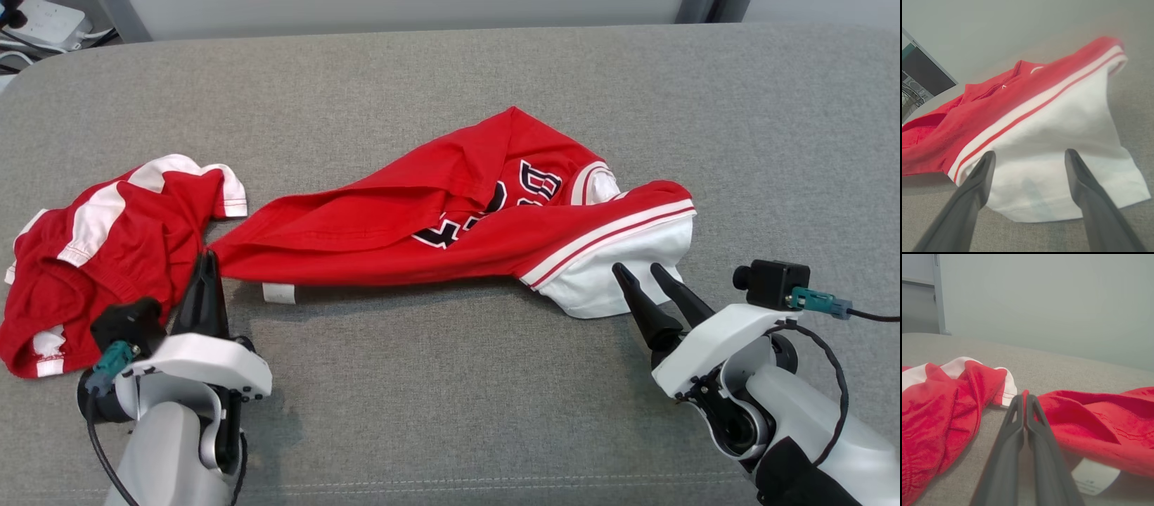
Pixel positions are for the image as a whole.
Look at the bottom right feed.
**How do the spot at pixel (1085,316) and the spot at pixel (972,429) compare, which is closer to the camera?**
The spot at pixel (972,429)

**The spot at pixel (1084,301) is how far from the camera?**
58.4 centimetres

**For this image, determine the depth of the spot at pixel (953,397).**
15.5 centimetres

**What distance is the spot at pixel (1024,338) from the camera at?**
68.3 centimetres

**Looking at this photo, what's the depth of the spot at pixel (1102,349)?**
68.9 centimetres

**is the camera less than 30 centimetres away from the spot at pixel (1086,280)
Write 1 for yes and 0 for no.**
0

**What distance is there between the spot at pixel (972,429) and the spot at pixel (1084,301)?**
58.0 centimetres

**Estimate the true distance between the spot at pixel (1085,316) and the spot at pixel (953,397).**
58.7 centimetres

